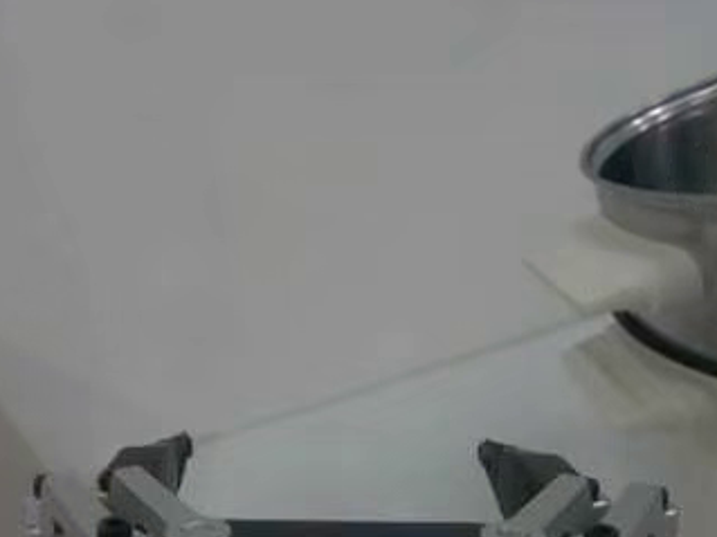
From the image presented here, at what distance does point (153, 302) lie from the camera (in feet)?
2.118

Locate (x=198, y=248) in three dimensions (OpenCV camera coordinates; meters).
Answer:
(-0.139, -0.017, 0.635)

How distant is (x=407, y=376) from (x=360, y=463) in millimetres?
123

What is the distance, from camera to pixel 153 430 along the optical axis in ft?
2.218

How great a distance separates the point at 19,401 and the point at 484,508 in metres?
0.437

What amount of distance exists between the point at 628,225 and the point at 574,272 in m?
0.030

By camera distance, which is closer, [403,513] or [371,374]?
[403,513]

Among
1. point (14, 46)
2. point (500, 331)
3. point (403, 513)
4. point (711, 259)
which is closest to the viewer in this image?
point (711, 259)

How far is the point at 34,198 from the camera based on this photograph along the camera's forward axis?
2.031 feet

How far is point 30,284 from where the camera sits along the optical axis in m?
0.638

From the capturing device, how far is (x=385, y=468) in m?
0.558

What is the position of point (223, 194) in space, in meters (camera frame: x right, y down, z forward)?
(-0.115, -0.063, 0.624)

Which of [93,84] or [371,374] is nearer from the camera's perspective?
[93,84]

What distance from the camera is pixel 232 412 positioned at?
2.214ft

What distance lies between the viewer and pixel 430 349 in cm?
66.7

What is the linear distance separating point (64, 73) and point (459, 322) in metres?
0.396

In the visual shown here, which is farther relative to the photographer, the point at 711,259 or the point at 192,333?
the point at 192,333

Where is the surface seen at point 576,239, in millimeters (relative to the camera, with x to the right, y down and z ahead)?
(99, -13, 349)

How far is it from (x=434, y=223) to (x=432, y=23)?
162mm

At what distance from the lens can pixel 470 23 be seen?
0.600 meters

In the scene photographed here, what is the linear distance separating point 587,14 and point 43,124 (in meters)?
0.452

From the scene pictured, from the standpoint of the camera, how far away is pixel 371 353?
2.183ft

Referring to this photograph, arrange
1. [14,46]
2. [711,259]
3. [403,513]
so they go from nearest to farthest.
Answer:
1. [711,259]
2. [403,513]
3. [14,46]
